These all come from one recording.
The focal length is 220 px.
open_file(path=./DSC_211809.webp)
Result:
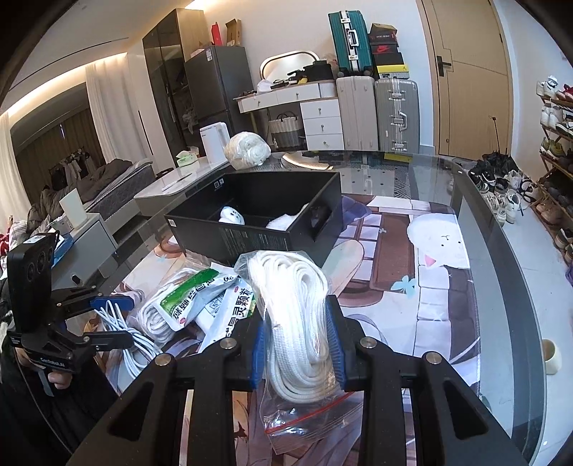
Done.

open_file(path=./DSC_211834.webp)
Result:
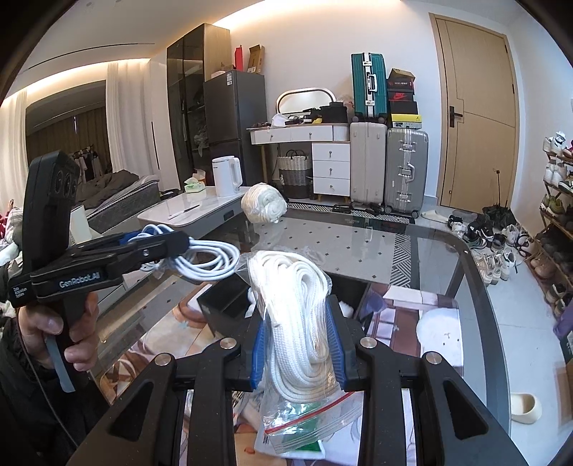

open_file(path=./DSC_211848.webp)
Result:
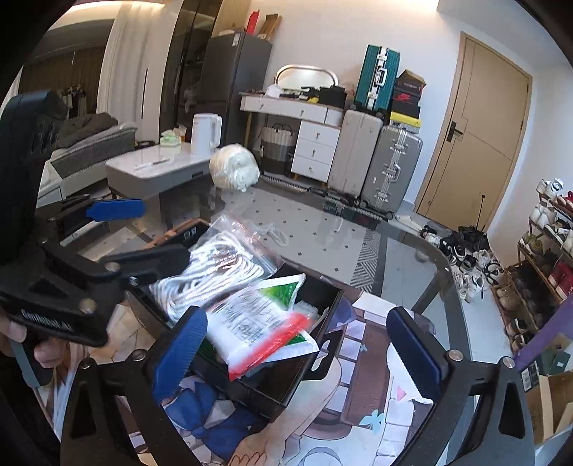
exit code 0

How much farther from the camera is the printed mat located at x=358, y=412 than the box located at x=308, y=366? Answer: 3.5 cm.
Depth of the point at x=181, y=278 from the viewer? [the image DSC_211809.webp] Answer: 21.5 cm.
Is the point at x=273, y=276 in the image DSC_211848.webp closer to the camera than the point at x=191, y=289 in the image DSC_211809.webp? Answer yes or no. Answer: No.
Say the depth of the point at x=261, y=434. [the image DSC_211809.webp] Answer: 10.7 cm.
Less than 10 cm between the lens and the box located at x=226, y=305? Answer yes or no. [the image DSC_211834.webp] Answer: No.
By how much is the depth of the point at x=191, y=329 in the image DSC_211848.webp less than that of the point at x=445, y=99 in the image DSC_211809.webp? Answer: 129.4 cm.
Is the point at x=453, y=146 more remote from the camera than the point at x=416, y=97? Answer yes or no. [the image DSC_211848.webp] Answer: Yes.
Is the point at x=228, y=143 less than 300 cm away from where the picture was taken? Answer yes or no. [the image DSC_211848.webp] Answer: Yes.
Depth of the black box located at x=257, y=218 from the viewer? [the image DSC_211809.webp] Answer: 32.0 cm.
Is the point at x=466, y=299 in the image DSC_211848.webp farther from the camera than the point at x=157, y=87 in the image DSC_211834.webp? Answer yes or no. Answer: No.
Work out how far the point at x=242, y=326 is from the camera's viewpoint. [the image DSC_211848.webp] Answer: 13.2 cm.
